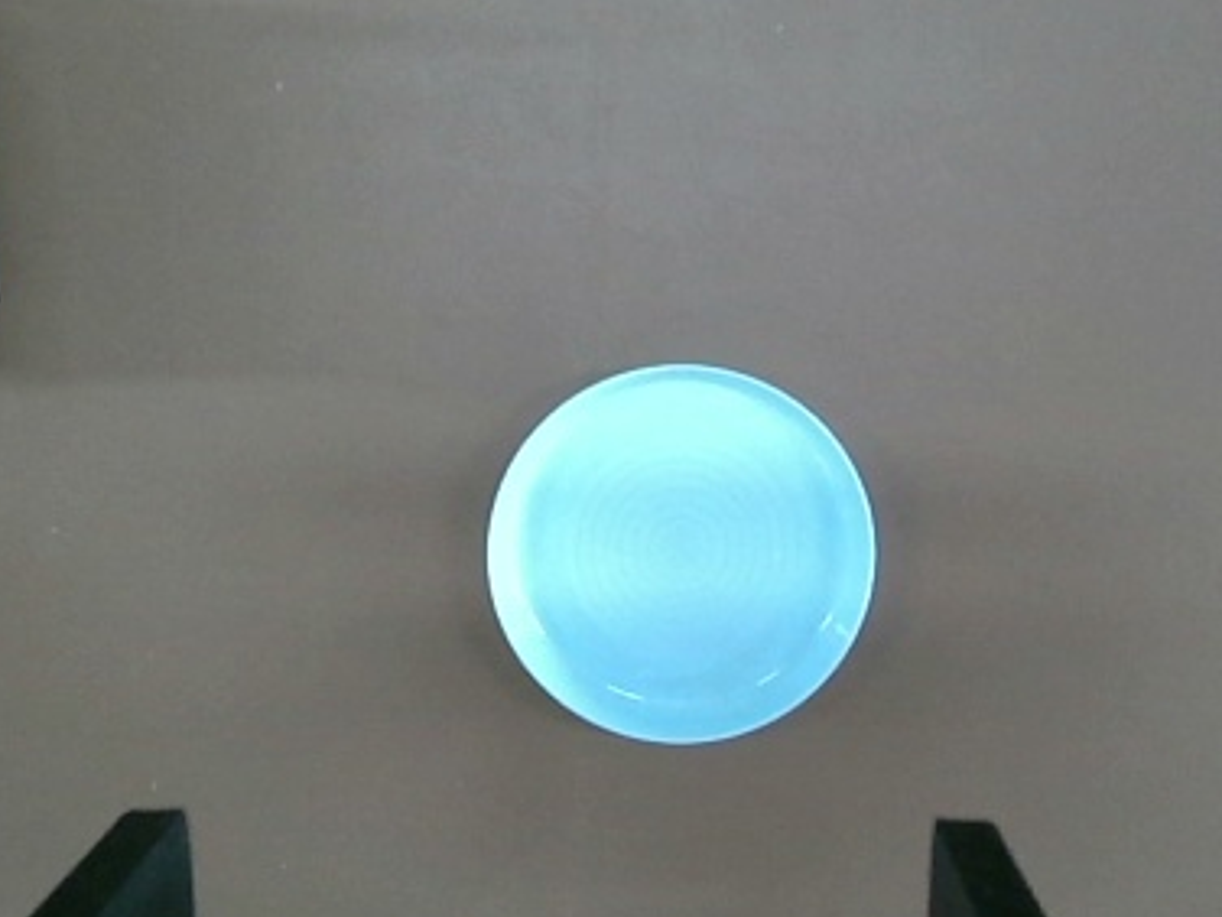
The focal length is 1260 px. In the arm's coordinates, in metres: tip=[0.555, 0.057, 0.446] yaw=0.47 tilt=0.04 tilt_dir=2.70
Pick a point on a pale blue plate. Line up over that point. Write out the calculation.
Pale blue plate: at (684, 518)
Going straight down, the gripper lands at: (648, 435)
Gap right in the picture ≈ 0.016 m
Gap up in the picture ≈ -0.041 m
Picture right, in the arm's axes = (cos(yaw), sin(yaw)) = (cos(0.47), sin(0.47)) = (0.892, 0.453)
Picture up, in the arm's axes = (-sin(yaw), cos(yaw)) = (-0.453, 0.892)
Move = gap right × picture right + gap up × picture up = 0.016 × (0.892, 0.453) + (-0.041) × (-0.453, 0.892) = (0.033, -0.029) m
Goal = tip + move = (0.555, 0.057) + (0.033, -0.029) = (0.588, 0.028) m
Distance to move = √(0.033² + (-0.029)²) = 0.044 m
Already lined up (within 0.02 m)? 0.044 ≥ 0.02, so no
